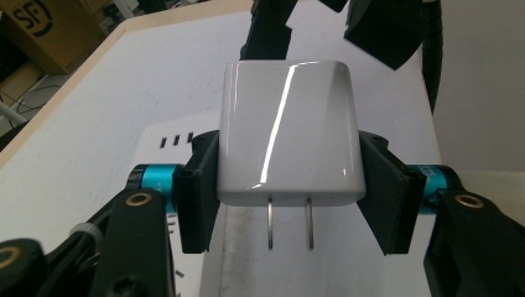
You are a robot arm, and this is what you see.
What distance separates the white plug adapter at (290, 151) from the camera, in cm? The distance between the lens and the white plug adapter at (290, 151) is 8.9 cm.
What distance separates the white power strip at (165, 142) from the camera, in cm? The distance between the lens and the white power strip at (165, 142) is 25.4 cm.
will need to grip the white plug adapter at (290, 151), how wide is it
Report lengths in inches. The width of the white plug adapter at (290, 151) is 1.8 in.
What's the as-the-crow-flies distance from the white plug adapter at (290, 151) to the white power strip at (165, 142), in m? From the white plug adapter at (290, 151) to the white power strip at (165, 142) it is 0.194 m.
